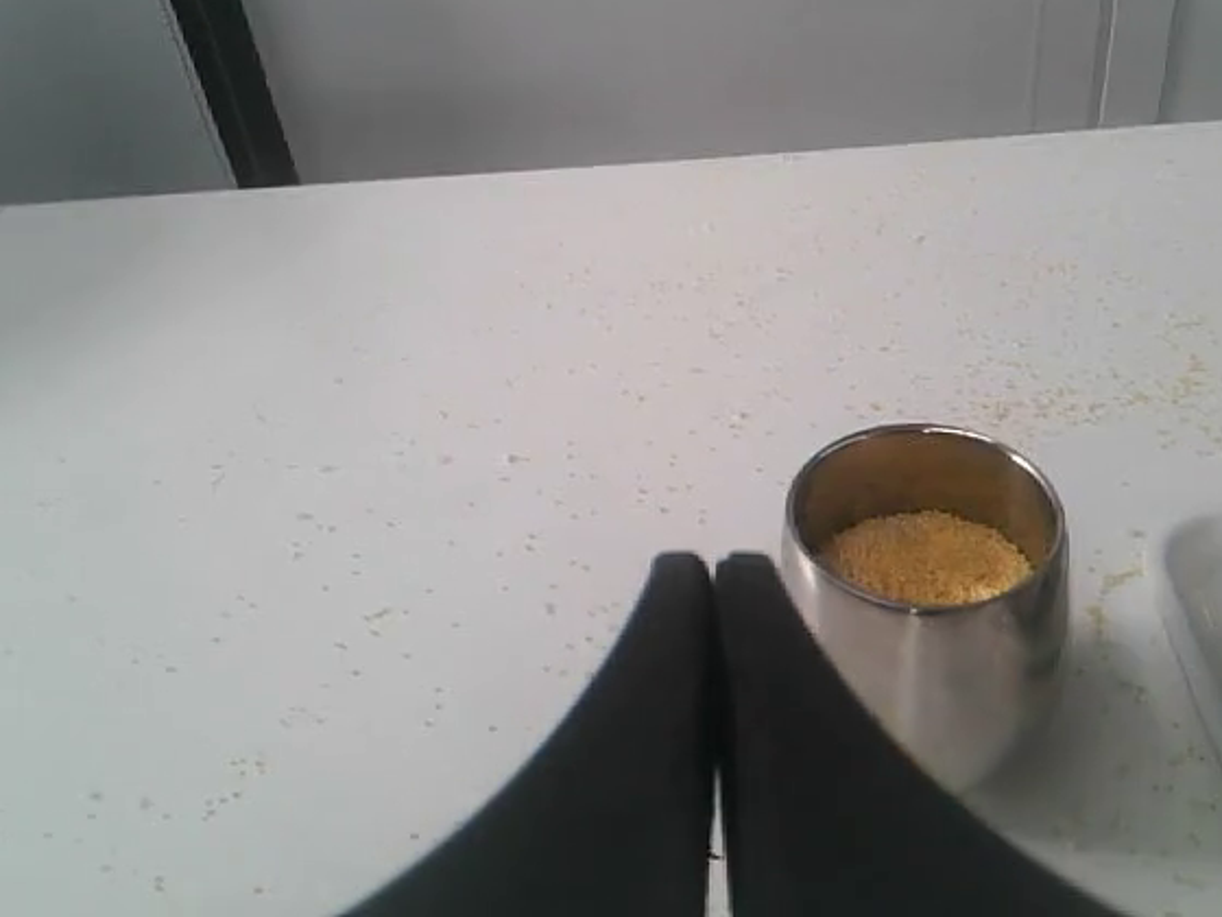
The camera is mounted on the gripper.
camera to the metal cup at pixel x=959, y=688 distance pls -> It's 24.4 centimetres away.
